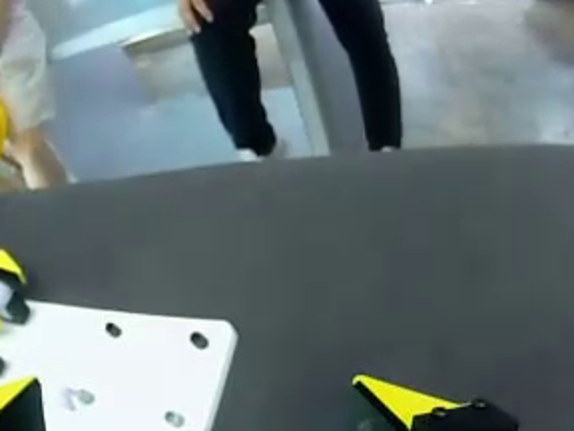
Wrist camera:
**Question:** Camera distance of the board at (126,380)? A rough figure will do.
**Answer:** 28 cm.

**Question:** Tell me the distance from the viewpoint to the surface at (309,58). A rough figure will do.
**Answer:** 106 cm.

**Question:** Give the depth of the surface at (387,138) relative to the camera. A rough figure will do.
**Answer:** 126 cm.

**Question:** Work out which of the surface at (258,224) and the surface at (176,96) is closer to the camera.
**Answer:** The surface at (258,224).

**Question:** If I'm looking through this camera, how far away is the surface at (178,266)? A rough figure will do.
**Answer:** 35 cm.

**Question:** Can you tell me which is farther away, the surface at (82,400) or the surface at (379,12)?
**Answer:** The surface at (379,12).

